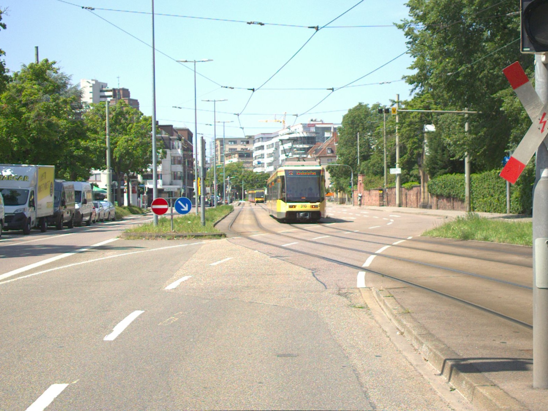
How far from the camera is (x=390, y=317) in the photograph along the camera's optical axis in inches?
546

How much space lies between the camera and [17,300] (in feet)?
54.6

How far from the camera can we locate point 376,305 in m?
15.4

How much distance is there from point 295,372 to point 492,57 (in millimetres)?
44966

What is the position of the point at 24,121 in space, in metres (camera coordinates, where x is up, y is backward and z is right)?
(4.22, -59.15, -12.55)

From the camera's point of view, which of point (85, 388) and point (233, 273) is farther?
point (233, 273)

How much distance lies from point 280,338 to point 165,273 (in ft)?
32.2

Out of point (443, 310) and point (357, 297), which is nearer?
point (443, 310)

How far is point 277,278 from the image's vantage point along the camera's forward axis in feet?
65.3

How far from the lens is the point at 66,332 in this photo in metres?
12.8

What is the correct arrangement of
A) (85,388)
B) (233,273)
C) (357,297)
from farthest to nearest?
1. (233,273)
2. (357,297)
3. (85,388)

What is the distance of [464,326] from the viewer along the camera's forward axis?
474 inches

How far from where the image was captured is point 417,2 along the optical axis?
178 feet

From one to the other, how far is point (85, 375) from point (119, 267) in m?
13.8

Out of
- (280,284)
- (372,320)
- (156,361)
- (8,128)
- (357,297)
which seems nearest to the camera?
(156,361)

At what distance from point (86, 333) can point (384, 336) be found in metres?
3.18

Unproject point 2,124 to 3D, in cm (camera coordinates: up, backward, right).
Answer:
(401, -5821, -1346)

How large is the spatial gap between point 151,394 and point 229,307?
637 cm

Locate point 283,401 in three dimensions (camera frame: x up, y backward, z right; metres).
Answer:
(-1.40, -8.44, 0.07)

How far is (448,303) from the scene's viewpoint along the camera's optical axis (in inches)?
586

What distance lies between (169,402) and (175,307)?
677 cm

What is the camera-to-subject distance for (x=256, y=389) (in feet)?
29.2

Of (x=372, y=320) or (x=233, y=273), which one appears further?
(x=233, y=273)
